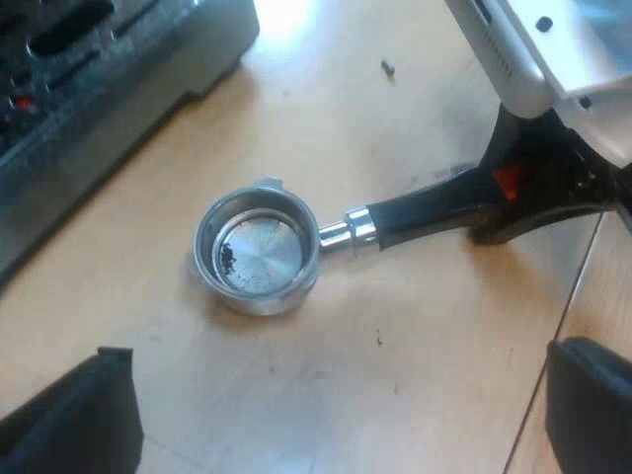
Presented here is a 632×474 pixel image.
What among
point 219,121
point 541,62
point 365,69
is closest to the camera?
point 541,62

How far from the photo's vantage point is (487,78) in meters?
0.43

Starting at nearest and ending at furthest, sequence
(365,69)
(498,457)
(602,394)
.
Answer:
(602,394) → (498,457) → (365,69)

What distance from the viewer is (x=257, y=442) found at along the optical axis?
0.27m

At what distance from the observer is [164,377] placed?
28.3 centimetres

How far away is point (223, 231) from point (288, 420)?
0.10 metres

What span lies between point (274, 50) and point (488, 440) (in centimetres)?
28.4

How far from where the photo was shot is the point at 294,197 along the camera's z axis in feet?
0.97

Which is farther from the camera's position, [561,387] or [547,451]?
[547,451]

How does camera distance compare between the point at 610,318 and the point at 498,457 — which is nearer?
the point at 498,457

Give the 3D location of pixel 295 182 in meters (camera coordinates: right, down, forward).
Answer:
(-0.017, -0.042, 0.358)

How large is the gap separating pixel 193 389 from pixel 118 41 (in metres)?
0.18

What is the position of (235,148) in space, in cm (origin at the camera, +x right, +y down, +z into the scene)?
(-5.4, -6.3, 36.3)

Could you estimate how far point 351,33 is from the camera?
17.21 inches

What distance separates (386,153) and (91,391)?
30.5 centimetres

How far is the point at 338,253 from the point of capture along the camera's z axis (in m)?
0.34

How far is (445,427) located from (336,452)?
0.185 ft

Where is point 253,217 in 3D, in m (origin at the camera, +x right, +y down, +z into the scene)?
(-0.037, -0.018, 0.310)

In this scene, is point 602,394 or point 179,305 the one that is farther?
point 179,305

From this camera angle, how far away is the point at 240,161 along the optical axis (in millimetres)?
359

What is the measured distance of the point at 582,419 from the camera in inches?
4.13

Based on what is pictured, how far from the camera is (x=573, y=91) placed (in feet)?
0.65

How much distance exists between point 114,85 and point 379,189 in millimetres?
159
